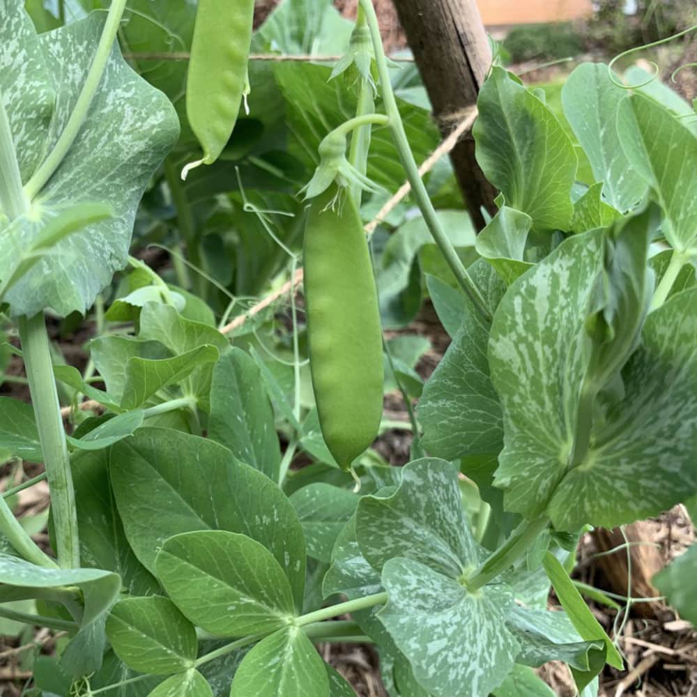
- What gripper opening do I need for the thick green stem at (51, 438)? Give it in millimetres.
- 7 millimetres
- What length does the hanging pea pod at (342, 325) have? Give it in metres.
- 0.080 metres
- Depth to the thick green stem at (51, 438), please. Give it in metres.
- 0.312 metres
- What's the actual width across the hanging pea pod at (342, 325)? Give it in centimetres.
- 2.0 centimetres
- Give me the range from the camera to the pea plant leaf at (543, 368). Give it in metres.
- 0.269 metres
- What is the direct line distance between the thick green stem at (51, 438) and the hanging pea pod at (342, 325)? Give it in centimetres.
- 9.3 centimetres
